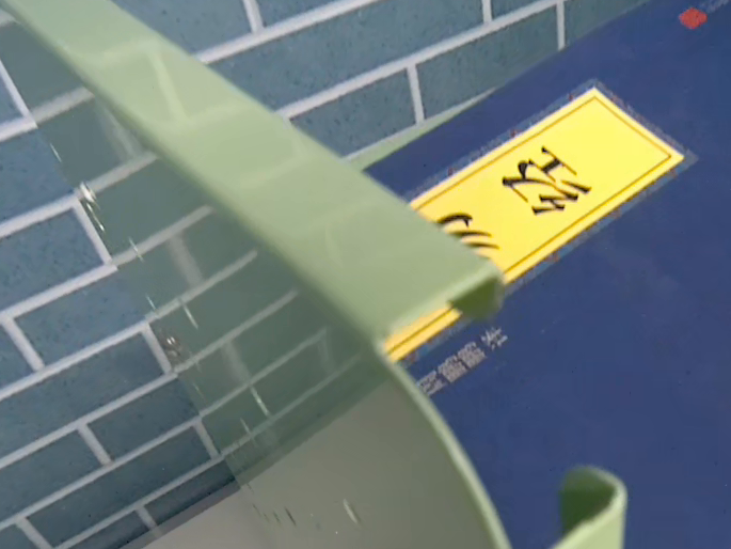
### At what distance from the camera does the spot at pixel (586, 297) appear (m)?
0.141

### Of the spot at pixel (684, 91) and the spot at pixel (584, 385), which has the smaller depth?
spot at pixel (584, 385)

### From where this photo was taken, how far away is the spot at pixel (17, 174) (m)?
0.423

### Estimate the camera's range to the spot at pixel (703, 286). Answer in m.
0.137

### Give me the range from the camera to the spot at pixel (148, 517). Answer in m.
0.542

